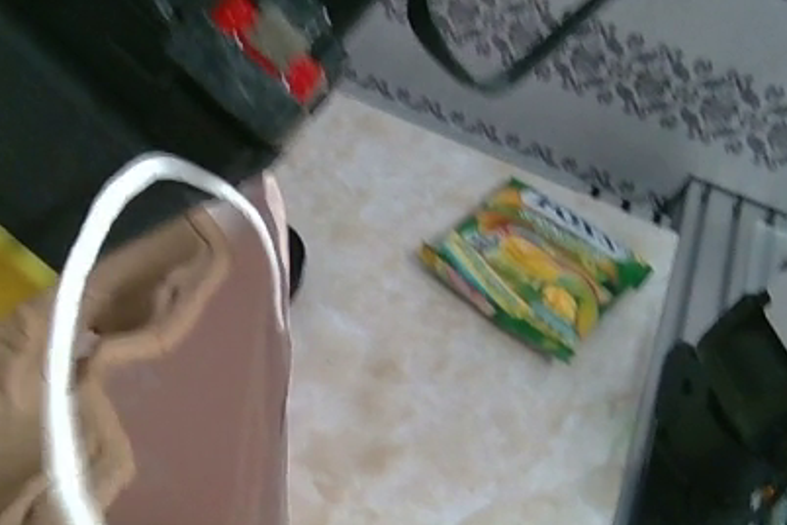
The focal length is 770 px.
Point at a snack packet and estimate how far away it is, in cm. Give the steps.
Location: (529, 263)
Endpoints: (469, 217), (600, 315)
Span in the image = √((600 − 469)² + (315 − 217)²) = 164 px
Physical span ≈ 12.4 cm
Distance from the camera = focal length × physical span ÷ span in the image = 770 × 12.4 ÷ 164 = 58.2 cm
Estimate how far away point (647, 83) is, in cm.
66.8
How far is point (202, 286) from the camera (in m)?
0.22
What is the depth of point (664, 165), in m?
0.71
